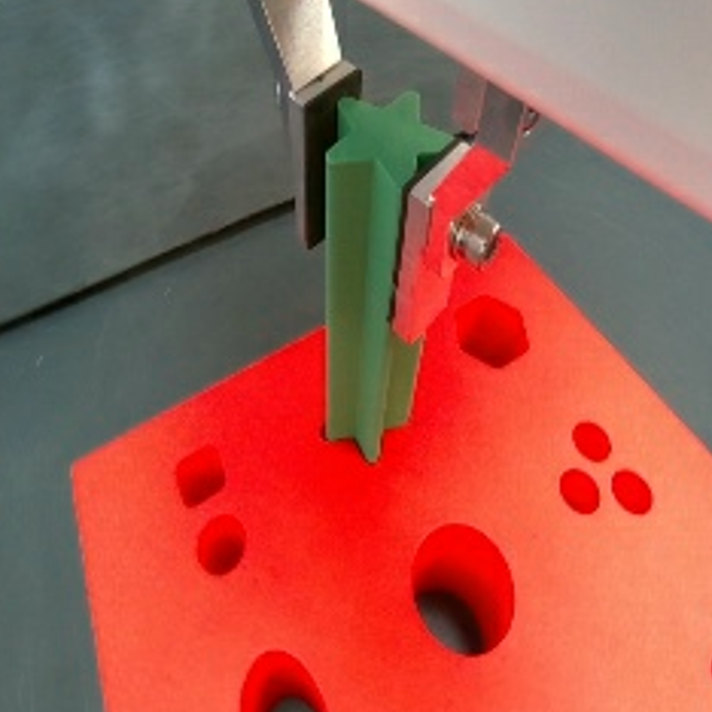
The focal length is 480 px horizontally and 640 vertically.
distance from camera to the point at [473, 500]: 18.2 centimetres
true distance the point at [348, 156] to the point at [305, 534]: 10.4 centimetres
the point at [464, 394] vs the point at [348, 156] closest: The point at [348, 156]
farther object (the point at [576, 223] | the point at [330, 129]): The point at [576, 223]
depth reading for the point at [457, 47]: 7.9 centimetres
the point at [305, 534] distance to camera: 17.6 centimetres
